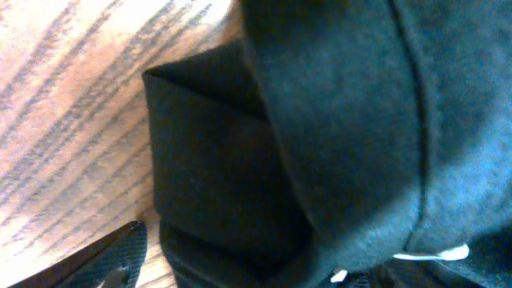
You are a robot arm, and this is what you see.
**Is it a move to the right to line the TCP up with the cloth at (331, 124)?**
Yep

